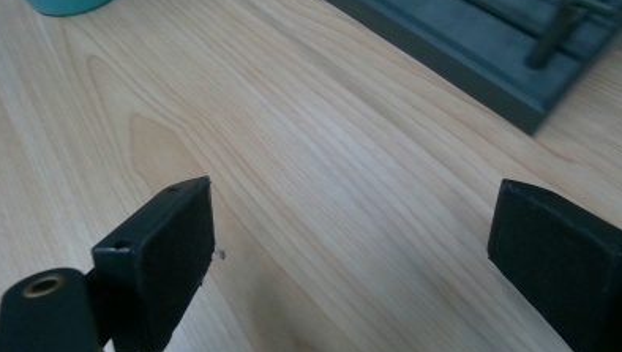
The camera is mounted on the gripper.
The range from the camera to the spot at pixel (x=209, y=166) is 145 millimeters.
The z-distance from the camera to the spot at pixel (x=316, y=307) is 113 millimeters.
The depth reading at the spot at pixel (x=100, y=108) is 169 millimeters.
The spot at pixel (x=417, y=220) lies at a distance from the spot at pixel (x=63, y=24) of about 233 millimeters.
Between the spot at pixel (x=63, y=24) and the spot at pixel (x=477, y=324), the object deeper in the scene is the spot at pixel (x=63, y=24).
